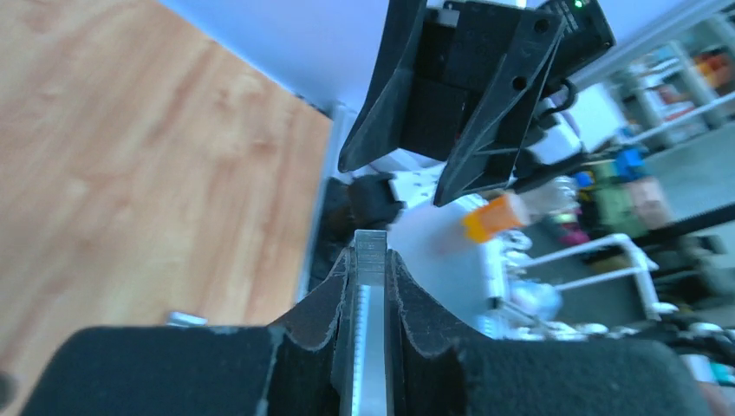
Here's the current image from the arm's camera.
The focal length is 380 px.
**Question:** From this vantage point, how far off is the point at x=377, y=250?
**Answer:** 13.7 cm

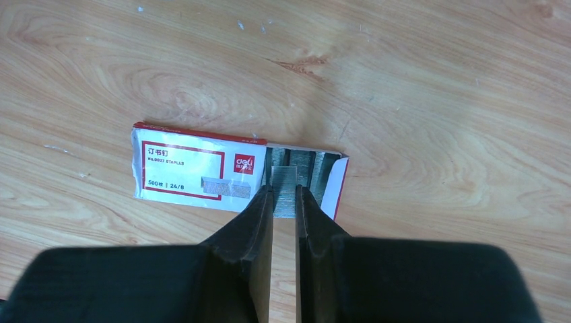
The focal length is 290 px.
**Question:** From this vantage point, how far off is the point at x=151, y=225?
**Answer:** 17.1 cm

